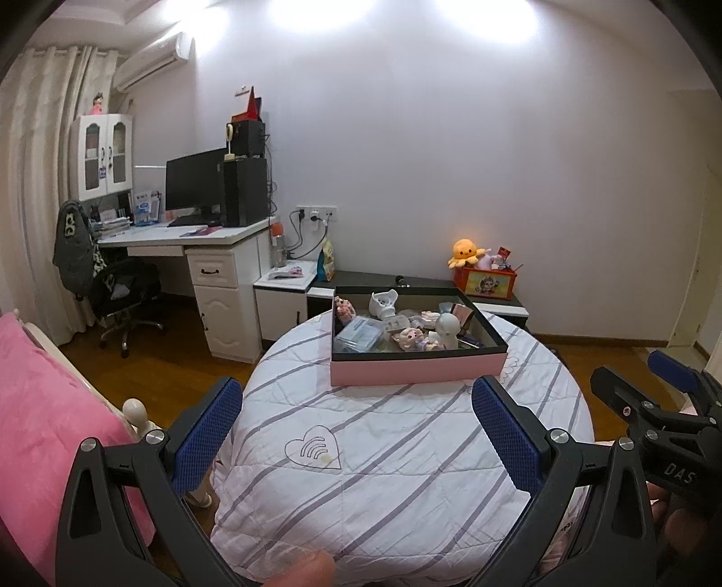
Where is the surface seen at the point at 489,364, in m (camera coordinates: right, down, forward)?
(0.214, 0.107, 0.395)

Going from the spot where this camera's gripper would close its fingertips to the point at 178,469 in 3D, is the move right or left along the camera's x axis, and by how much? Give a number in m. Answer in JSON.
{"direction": "left", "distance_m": 0.050}

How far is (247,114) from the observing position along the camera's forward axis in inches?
45.27

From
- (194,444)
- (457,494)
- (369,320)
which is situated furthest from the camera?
(369,320)

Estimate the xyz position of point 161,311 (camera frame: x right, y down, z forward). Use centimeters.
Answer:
(-160.1, 12.1, 191.0)

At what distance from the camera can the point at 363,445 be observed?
0.963 ft

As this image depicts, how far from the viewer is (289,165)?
148.5cm

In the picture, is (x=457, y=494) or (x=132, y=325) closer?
(x=457, y=494)

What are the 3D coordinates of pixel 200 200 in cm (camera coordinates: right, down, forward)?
(-96.1, -60.1, 147.9)

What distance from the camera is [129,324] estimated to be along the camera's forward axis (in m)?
1.491

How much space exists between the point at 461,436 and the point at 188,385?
1.427 m

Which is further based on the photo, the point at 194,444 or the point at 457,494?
the point at 457,494

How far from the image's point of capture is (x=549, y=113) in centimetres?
108.1

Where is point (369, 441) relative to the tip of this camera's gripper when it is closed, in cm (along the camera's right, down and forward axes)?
(1.8, 13.7, 16.8)

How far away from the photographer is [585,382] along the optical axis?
1253mm

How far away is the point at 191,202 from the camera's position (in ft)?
4.885

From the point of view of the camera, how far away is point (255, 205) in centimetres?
140.5

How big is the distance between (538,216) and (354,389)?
160.9cm

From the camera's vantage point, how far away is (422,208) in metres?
1.482

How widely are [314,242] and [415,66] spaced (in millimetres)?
1237

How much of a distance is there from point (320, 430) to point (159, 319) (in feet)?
6.754

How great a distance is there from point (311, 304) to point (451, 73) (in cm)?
153.8

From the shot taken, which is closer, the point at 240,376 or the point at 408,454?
the point at 408,454

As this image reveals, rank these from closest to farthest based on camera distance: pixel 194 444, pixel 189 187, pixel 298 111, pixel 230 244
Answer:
pixel 194 444 < pixel 230 244 < pixel 298 111 < pixel 189 187

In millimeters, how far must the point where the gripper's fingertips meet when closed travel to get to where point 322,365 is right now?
313

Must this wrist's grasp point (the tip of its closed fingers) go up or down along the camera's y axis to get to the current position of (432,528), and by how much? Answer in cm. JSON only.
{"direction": "down", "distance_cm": 19.0}

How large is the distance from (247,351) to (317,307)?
0.461 metres
